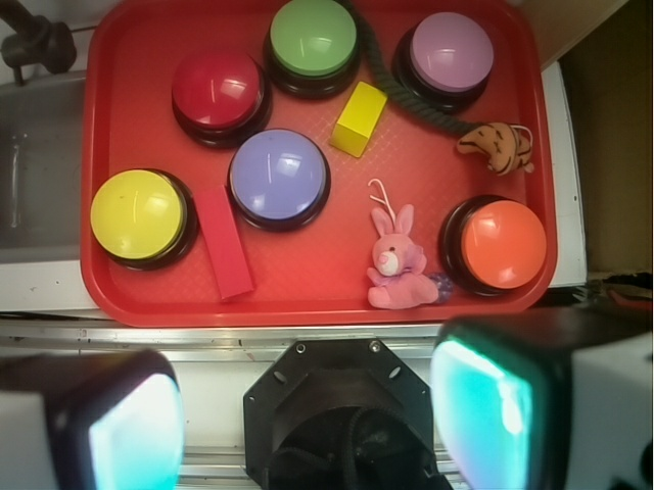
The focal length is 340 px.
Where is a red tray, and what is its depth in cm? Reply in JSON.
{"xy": [308, 290], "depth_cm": 28.9}
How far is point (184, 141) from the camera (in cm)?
29.4
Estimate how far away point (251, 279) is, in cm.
28.1
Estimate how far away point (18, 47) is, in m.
0.27
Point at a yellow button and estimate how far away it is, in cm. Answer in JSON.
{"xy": [136, 214], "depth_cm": 25.9}
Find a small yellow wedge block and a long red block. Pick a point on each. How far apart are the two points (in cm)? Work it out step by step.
Small yellow wedge block: pixel (359, 118), depth: about 27.7 cm
Long red block: pixel (225, 243), depth: about 27.9 cm
Offset across the image: about 15.1 cm
Depth offset = 27.9 - 27.7 = 0.2 cm
Straight-line distance = sqrt(offset across the image^2 + depth offset^2) = sqrt(15.1^2 + 0.2^2) = 15.1 cm
